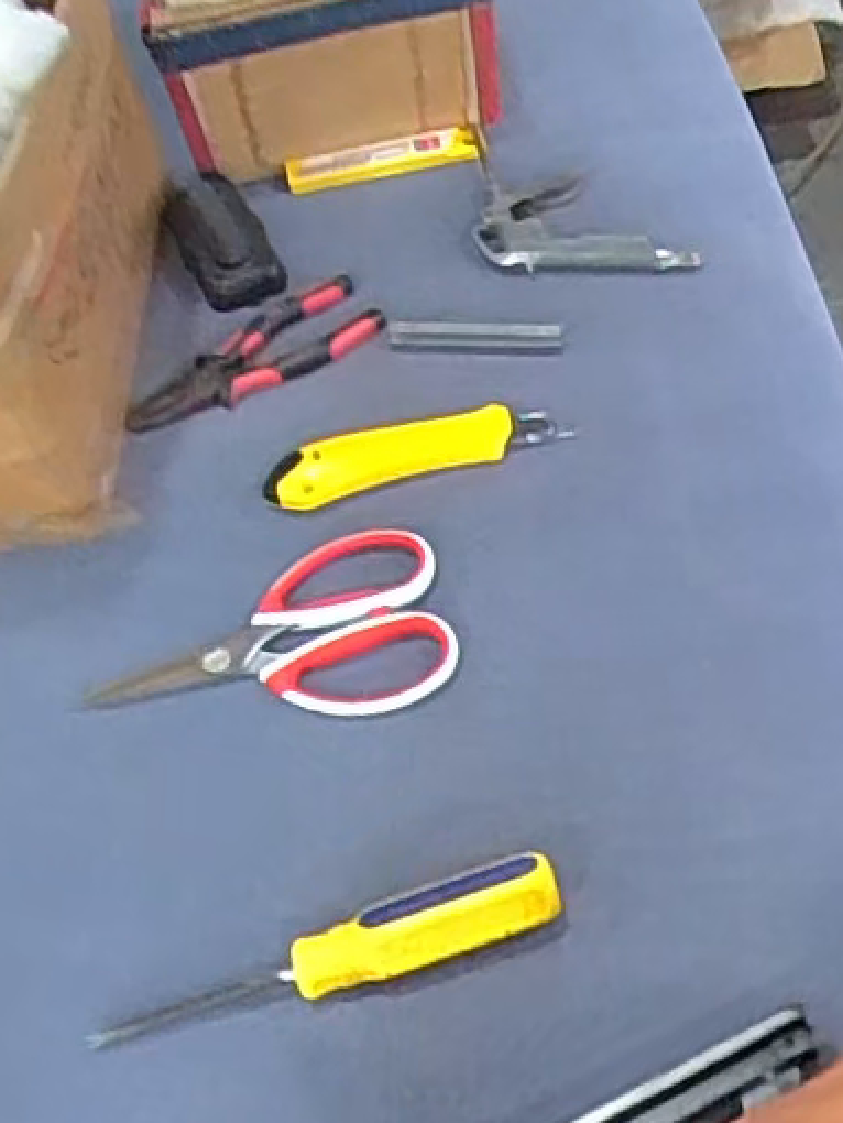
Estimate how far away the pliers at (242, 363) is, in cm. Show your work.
Opposite edges: (130, 431), (376, 308)
Actual span across the view ≈ 16.7 cm
Span in the image = √((376 - 130)² + (431 - 308)²) = 275 px
Focal length ≈ 1260 px
Distance = focal length · actual span / span in the image = 1260 · 16.7 / 275 = 76.5 cm
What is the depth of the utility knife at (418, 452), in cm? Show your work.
Opposite edges: (263, 489), (548, 415)
Actual span across the view ≈ 16.4 cm
Span in the image = √((548 - 263)² + (489 - 415)²) = 294 px
Distance = focal length · actual span / span in the image = 1260 · 16.4 / 294 = 70.3 cm
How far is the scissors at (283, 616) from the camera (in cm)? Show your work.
Opposite edges: (85, 707), (439, 616)
Actual span across the view ≈ 18.3 cm
Span in the image = √((439 - 85)² + (707 - 616)²) = 366 px
Distance = focal length · actual span / span in the image = 1260 · 18.3 / 366 = 63.0 cm
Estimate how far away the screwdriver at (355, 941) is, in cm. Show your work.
Opposite edges: (90, 1048), (557, 876)
Actual span across the view ≈ 20.9 cm
Span in the image = √((557 - 90)² + (1048 - 876)²) = 498 px
Distance = focal length · actual span / span in the image = 1260 · 20.9 / 498 = 52.9 cm
